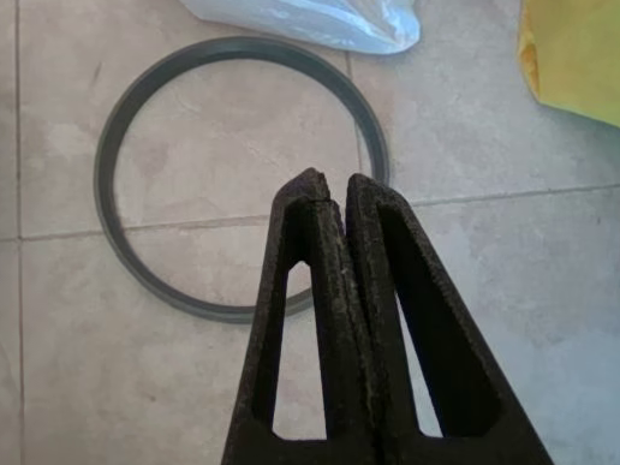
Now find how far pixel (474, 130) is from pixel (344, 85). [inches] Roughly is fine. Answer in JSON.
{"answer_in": 5}
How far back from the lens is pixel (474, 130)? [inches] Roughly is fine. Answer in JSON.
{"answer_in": 27}
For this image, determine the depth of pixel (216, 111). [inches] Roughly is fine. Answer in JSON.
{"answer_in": 27}
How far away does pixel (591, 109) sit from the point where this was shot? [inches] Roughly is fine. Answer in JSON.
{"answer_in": 25}
